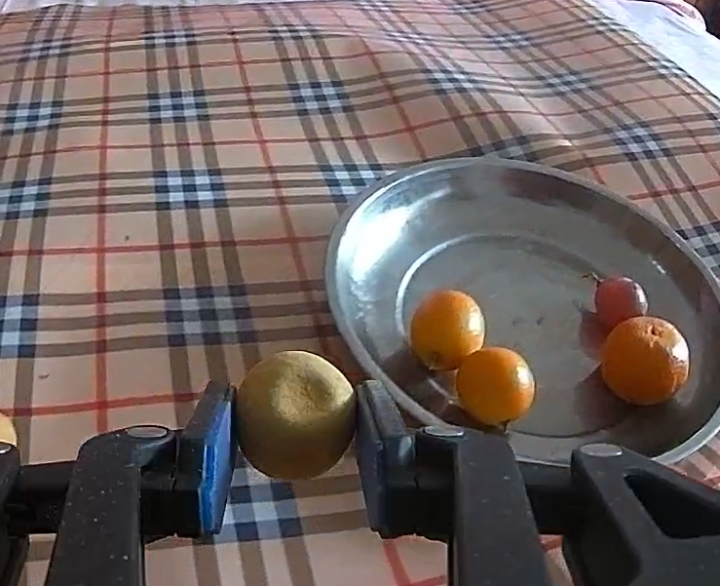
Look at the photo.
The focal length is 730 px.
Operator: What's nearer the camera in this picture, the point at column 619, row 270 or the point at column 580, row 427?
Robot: point at column 580, row 427
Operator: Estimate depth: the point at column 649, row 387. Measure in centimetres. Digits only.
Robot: 31.0
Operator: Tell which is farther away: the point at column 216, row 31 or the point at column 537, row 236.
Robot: point at column 216, row 31
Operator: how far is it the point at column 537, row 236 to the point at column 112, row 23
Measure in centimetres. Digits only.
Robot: 40.0
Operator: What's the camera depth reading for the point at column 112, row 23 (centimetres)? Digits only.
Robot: 56.2
